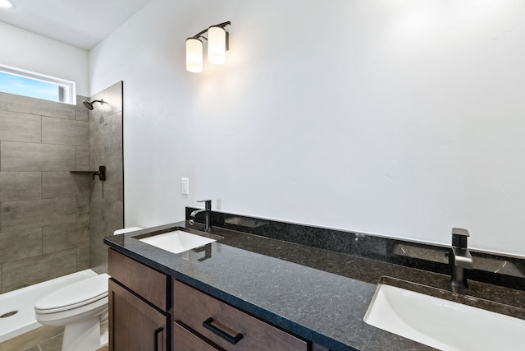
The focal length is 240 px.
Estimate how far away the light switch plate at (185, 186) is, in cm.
171.6
